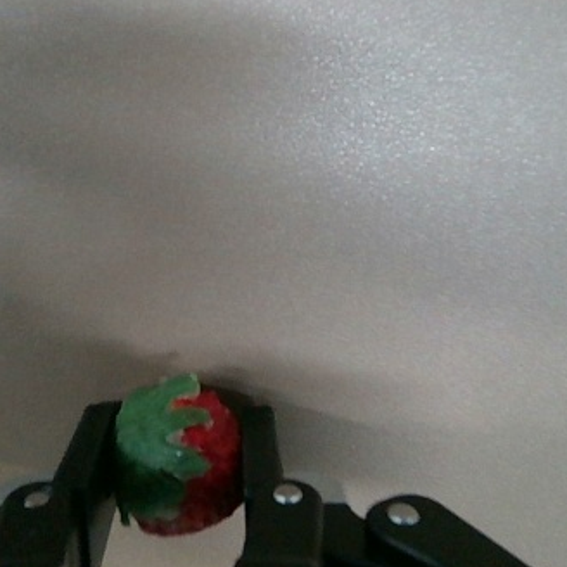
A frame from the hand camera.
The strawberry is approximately 25 mm in width.
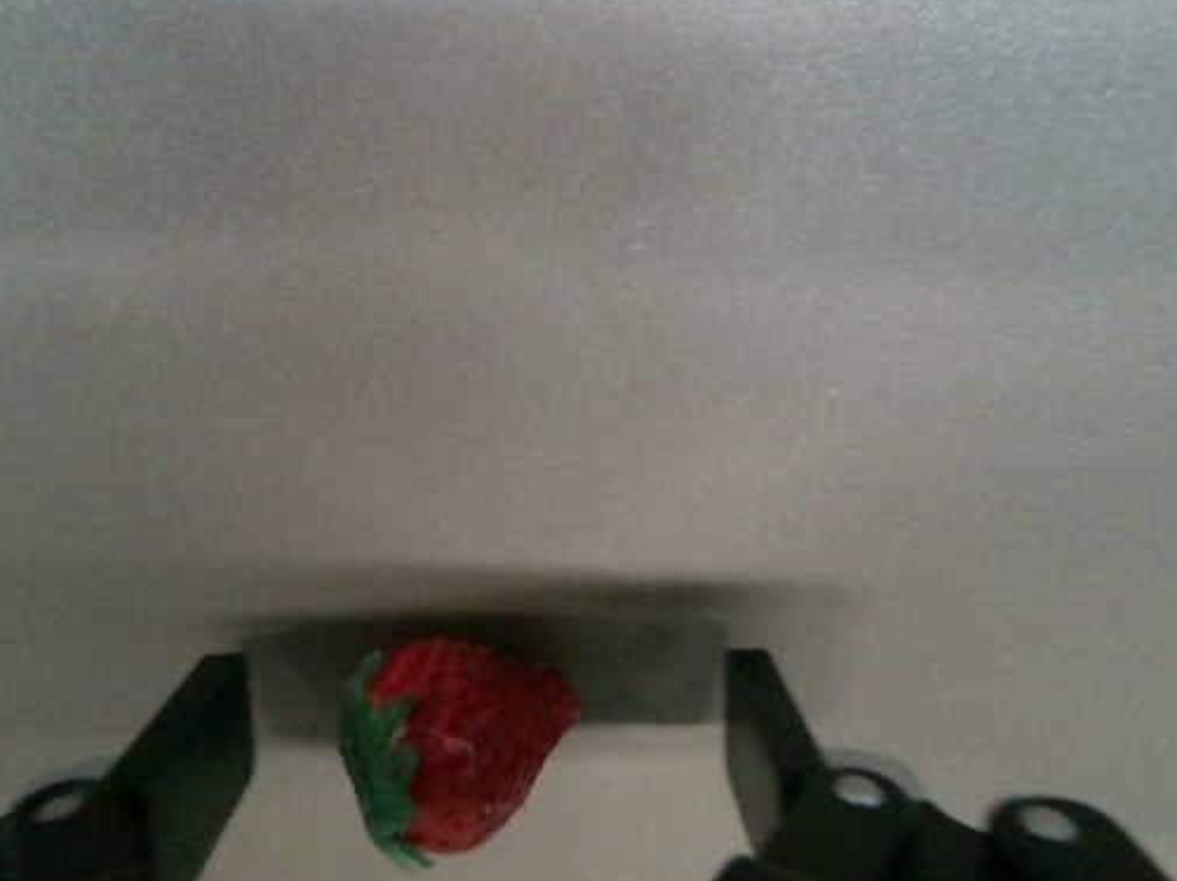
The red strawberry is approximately 32 mm in width.
